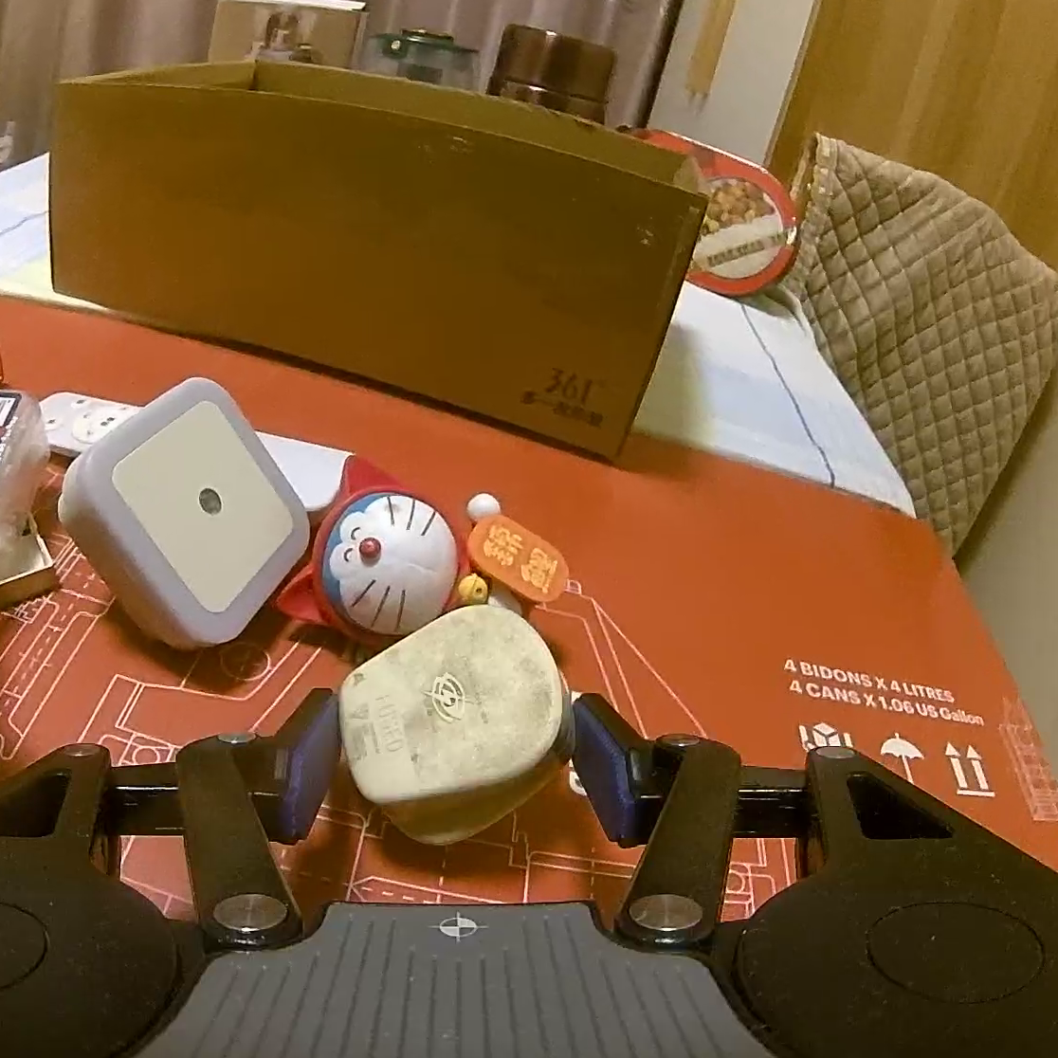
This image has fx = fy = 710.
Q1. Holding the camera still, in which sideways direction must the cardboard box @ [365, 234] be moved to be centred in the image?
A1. right

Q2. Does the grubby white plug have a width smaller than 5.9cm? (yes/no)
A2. yes

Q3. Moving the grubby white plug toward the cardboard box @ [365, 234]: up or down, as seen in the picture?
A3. up

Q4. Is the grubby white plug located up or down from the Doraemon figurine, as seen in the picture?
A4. down

